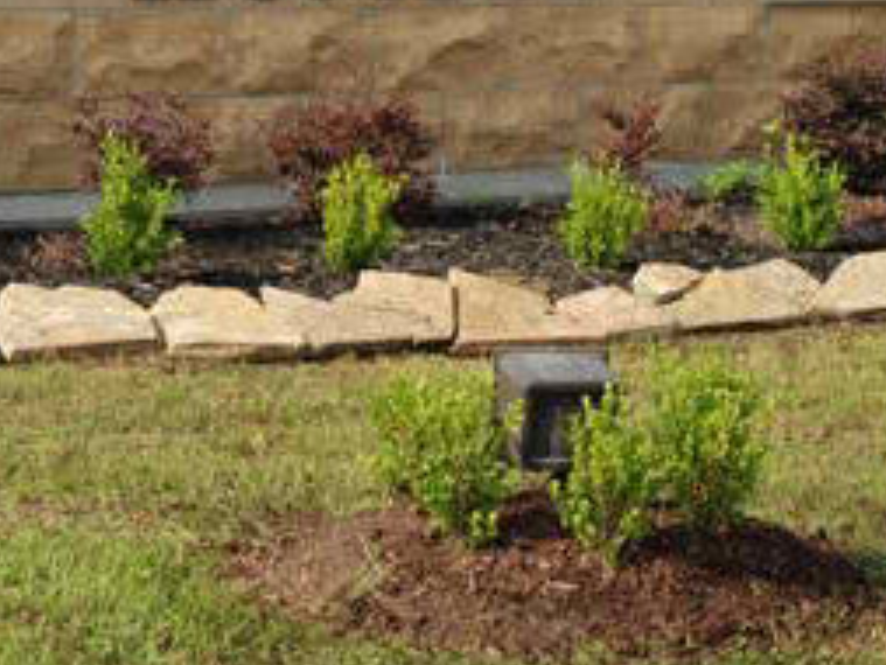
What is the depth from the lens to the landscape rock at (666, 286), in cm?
990.2
